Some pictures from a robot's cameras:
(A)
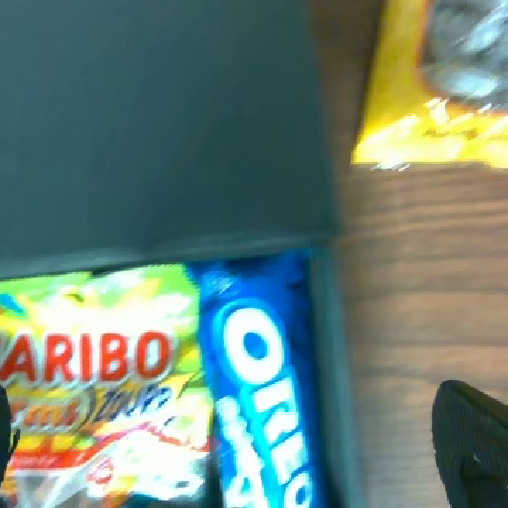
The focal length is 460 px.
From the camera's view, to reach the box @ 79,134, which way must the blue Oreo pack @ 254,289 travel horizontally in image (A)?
Left
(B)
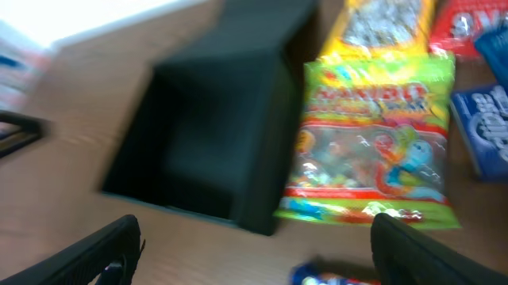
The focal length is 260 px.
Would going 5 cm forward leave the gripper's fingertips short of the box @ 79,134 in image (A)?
Yes
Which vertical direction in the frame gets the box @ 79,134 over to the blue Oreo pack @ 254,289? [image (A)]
Down
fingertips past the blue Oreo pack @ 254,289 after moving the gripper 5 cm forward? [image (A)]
No
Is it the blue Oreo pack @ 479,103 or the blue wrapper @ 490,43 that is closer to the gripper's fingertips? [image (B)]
The blue Oreo pack
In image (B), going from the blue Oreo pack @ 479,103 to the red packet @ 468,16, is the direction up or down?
Up
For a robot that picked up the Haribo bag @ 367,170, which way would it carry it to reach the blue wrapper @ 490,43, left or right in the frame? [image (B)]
Right
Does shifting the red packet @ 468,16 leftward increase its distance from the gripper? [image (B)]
No
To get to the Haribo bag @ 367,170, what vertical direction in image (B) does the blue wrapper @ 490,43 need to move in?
Down
